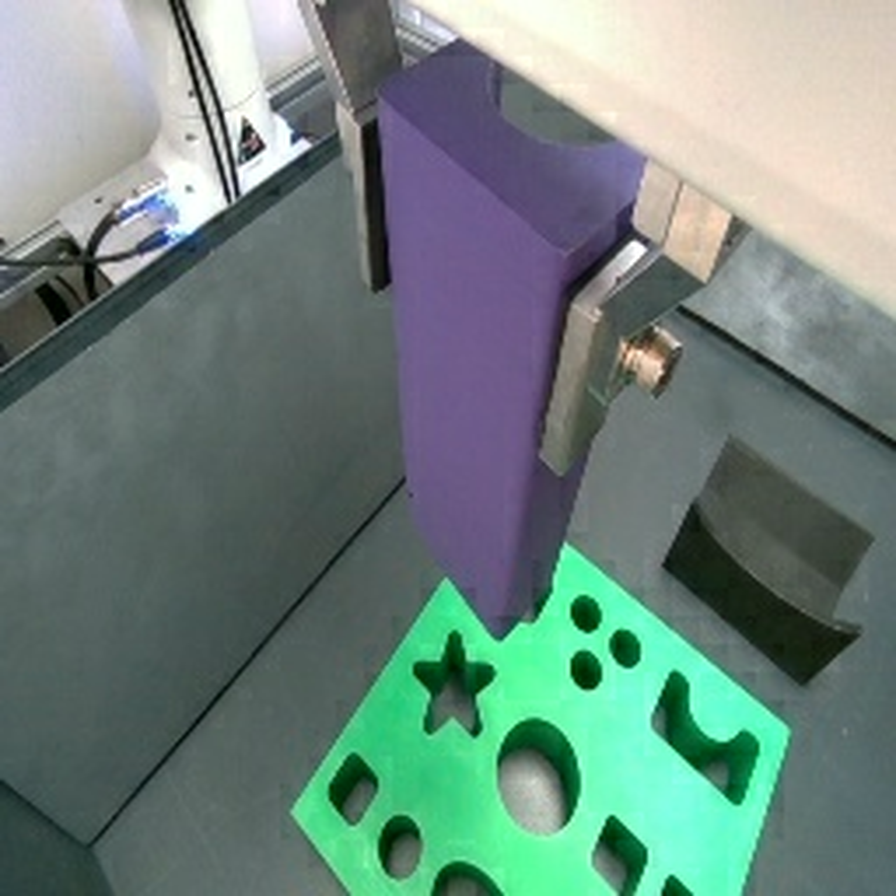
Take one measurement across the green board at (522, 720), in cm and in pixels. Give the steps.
Real size ≈ 27.6 cm
Edges: (355, 720), (775, 720)
Size in the image = 775 - 355 = 420 px
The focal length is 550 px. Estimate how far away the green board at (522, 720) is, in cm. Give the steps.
Depth = focal length × real size / size in the image = 550 × 27.6 / 420 = 36.1 cm
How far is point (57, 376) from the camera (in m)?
0.359
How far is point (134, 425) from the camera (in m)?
0.383
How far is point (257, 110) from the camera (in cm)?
56.0
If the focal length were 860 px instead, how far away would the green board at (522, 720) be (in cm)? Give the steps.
Depth = focal length × real size / size in the image = 860 × 27.6 / 420 = 56.5 cm
